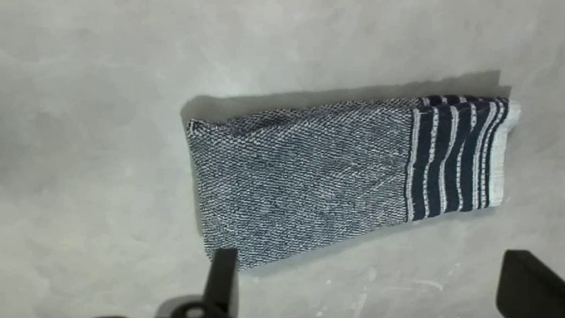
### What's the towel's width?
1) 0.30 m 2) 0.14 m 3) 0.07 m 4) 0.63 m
2

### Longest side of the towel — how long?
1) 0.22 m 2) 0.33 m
2

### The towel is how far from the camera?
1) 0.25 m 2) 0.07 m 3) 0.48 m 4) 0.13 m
3

